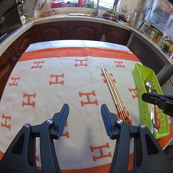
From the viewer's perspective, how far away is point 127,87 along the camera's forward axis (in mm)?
268

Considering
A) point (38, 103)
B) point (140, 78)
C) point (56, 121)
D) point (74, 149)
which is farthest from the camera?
point (140, 78)

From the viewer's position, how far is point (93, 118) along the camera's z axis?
0.193 meters

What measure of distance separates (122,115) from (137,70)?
0.188 metres

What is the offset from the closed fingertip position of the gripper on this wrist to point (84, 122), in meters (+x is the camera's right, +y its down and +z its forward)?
(-0.002, 0.058, 0.053)

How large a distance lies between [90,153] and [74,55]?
0.346m

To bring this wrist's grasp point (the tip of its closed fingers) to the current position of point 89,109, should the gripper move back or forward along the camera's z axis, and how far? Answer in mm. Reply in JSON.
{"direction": "forward", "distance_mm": 75}

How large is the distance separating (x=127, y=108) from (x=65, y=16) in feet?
2.959

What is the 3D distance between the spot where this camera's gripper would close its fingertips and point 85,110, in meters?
0.079

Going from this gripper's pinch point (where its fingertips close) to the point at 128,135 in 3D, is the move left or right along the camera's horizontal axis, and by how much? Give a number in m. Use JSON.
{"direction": "right", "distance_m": 0.038}

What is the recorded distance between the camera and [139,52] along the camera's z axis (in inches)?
26.85

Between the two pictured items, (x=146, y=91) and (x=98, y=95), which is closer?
(x=98, y=95)

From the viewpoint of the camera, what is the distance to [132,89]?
0.873 ft

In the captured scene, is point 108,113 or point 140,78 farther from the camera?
point 140,78

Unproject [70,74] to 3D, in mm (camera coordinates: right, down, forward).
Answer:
(-53, -39, 265)

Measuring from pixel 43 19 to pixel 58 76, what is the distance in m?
0.718

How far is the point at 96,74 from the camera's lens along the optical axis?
0.282 m

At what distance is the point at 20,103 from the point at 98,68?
29.6cm

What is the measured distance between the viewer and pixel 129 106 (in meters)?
0.224

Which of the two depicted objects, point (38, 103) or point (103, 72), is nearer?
point (38, 103)

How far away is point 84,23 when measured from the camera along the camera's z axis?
2.089ft

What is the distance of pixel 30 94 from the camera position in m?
0.201

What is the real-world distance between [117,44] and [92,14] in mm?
897

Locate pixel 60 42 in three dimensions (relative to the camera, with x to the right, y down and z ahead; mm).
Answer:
(-148, -253, 402)

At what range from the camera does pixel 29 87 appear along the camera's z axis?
0.215 metres

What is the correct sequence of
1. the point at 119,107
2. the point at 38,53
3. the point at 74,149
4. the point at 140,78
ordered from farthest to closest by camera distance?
the point at 38,53 → the point at 140,78 → the point at 119,107 → the point at 74,149

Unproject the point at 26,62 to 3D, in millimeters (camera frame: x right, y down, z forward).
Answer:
(-263, -102, 274)
